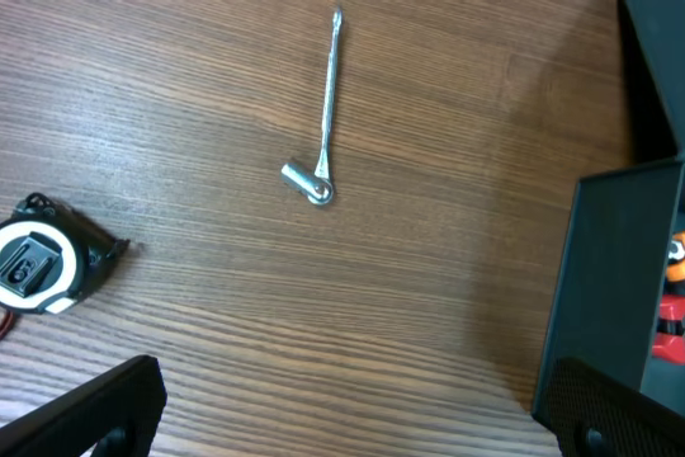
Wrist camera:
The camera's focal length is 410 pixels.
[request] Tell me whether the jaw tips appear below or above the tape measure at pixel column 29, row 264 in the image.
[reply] The jaw tips appear below the tape measure at pixel column 29, row 264 in the image.
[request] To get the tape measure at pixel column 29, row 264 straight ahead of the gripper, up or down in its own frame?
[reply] It's down.
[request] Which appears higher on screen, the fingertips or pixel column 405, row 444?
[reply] The fingertips are higher in the image.
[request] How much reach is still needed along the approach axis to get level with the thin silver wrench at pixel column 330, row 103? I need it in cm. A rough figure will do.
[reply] 21cm along the approach axis.
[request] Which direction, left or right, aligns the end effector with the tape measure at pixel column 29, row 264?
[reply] I'm going with left.
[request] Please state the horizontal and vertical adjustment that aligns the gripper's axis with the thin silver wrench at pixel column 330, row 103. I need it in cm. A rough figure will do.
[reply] You'd move 2cm to the left and 3cm up.
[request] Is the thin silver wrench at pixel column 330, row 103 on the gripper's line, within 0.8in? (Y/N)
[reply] N
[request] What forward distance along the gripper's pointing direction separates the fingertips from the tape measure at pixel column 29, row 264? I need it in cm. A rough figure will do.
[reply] Something like 11cm.
